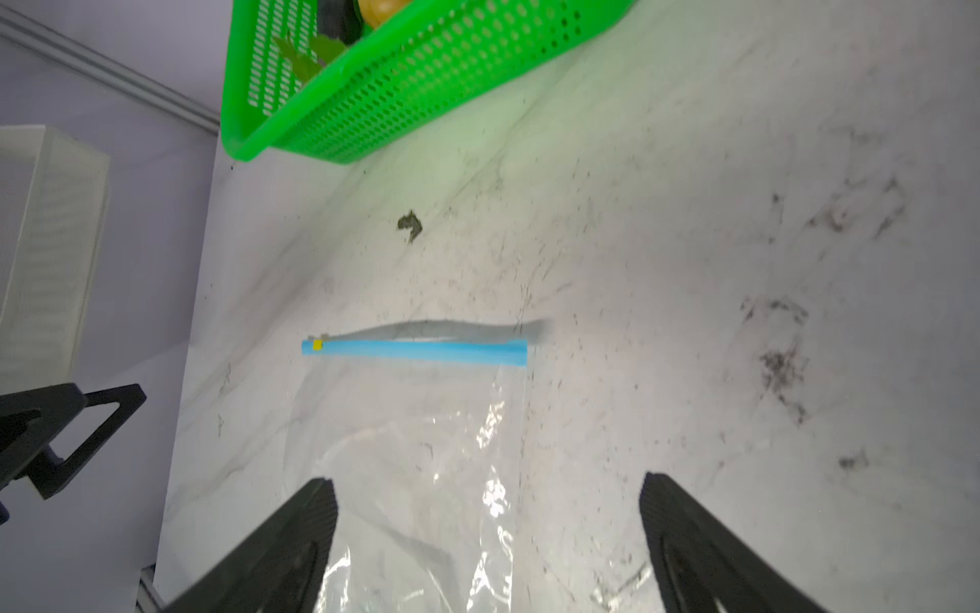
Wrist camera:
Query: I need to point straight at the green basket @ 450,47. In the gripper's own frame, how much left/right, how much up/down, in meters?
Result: The gripper should go 0.016m left and 0.118m up.
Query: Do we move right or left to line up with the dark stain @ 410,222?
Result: The answer is left.
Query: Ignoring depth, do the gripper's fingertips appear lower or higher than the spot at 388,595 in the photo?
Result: In the photo, the gripper's fingertips appear higher than the spot at 388,595.
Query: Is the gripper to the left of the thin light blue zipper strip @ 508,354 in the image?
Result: yes
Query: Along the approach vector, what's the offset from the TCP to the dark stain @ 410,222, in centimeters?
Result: About 22.5cm, forward only.
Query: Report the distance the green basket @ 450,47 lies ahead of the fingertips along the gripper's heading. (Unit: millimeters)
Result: 176mm from the fingertips.
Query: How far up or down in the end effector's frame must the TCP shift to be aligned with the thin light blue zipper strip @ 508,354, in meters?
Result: It's 0.029m down.
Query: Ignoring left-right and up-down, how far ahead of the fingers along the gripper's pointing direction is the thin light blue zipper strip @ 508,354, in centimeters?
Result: 10.1cm in the pointing direction.
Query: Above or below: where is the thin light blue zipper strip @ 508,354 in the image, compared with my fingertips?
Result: In the image, the thin light blue zipper strip @ 508,354 is above the fingertips.
